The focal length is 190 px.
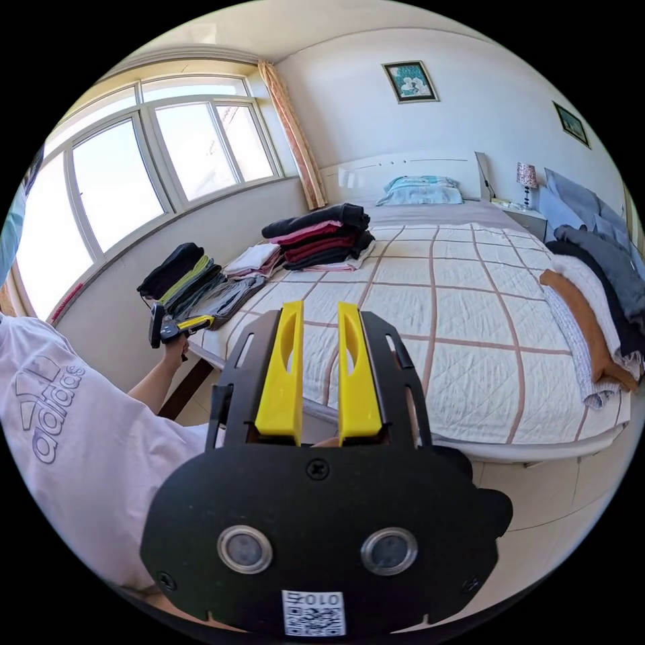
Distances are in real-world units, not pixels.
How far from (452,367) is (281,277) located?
0.888 metres

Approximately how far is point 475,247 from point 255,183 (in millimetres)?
2543

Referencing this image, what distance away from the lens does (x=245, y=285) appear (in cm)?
95.4

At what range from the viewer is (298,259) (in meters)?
0.915

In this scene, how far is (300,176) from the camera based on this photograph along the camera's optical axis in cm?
226.3

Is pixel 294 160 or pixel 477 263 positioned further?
pixel 294 160

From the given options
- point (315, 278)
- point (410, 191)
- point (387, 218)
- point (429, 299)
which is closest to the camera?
point (429, 299)

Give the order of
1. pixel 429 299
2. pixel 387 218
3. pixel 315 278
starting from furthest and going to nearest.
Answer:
pixel 387 218
pixel 315 278
pixel 429 299

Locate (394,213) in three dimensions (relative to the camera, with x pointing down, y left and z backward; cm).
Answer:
(-107.0, -66.7, -149.9)

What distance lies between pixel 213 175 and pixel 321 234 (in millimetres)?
2075

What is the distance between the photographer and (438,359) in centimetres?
39.6

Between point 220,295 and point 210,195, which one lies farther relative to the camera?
point 210,195

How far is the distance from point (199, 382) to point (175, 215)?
1.713 metres

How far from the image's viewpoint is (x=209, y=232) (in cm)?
152.3

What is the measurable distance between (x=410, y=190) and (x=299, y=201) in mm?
1575

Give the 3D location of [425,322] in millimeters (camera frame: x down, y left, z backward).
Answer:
(-16, -288, -482)

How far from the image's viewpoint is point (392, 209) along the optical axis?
164.5 centimetres

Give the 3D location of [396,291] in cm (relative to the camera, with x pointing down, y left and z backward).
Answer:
(-12.8, -25.7, -62.4)

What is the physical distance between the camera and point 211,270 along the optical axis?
111.6cm

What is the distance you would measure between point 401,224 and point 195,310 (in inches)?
59.75

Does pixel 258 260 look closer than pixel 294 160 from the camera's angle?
Yes

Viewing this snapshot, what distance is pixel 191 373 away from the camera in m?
1.629

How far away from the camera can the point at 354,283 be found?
2.410 ft
